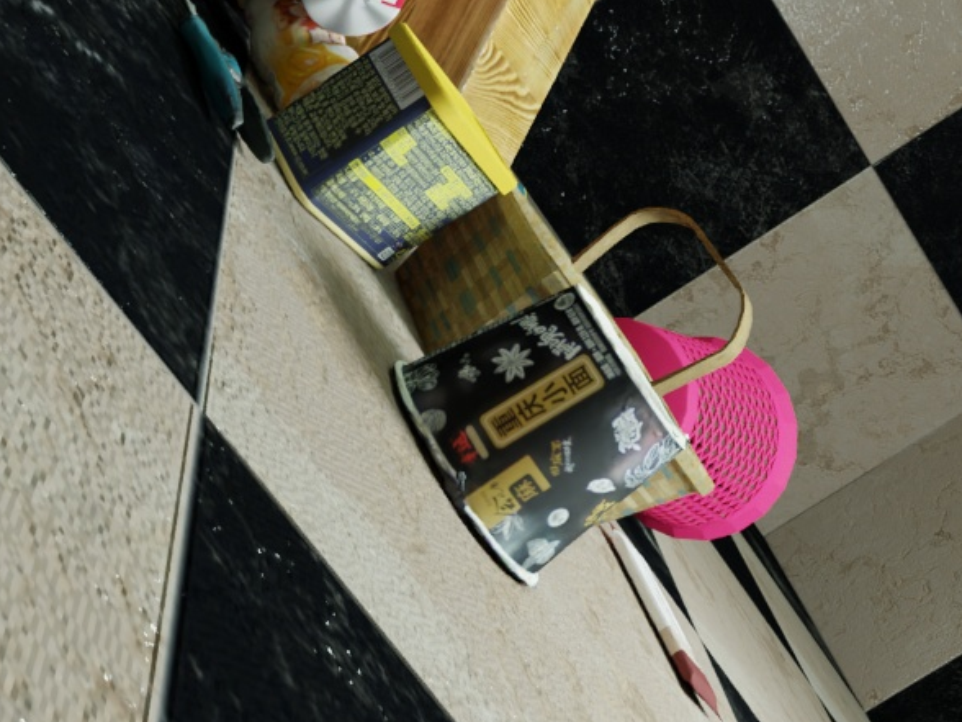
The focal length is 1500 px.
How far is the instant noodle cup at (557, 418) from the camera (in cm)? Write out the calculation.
Edges: (396, 364), (534, 583)
Real span ~ 13.8 cm
Span in the image = sqrt((534 - 396)**2 + (583 - 364)**2) = 259 px
Depth = focal length * real span / span in the image = 1500 * 13.8 / 259 = 79.9 cm
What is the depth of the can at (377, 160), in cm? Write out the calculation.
Edges: (329, 76), (440, 228)
Real span ~ 11.4 cm
Span in the image = sqrt((440 - 329)**2 + (228 - 76)**2) = 188 px
Depth = focal length * real span / span in the image = 1500 * 11.4 / 188 = 91.0 cm
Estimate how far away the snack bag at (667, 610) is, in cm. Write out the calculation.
Edges: (619, 525), (717, 717)
Real span ~ 16.1 cm
Span in the image = sqrt((717 - 619)**2 + (717 - 525)**2) = 216 px
Depth = focal length * real span / span in the image = 1500 * 16.1 / 216 = 111.8 cm
